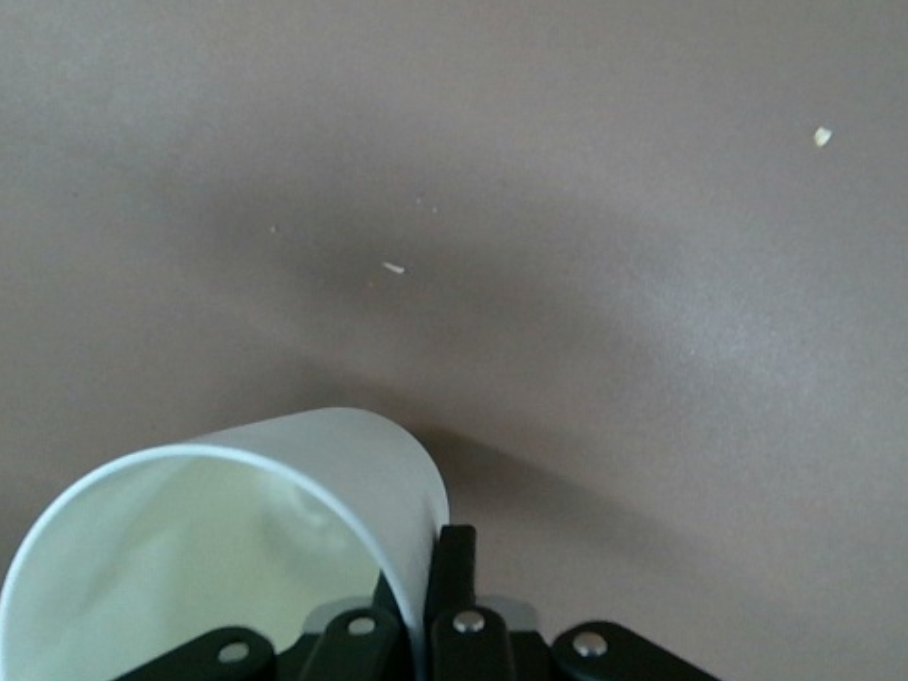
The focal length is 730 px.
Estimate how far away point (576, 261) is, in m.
0.212
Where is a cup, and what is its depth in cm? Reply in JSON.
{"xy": [259, 523], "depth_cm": 19.5}
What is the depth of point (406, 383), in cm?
21.8
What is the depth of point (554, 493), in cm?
21.4
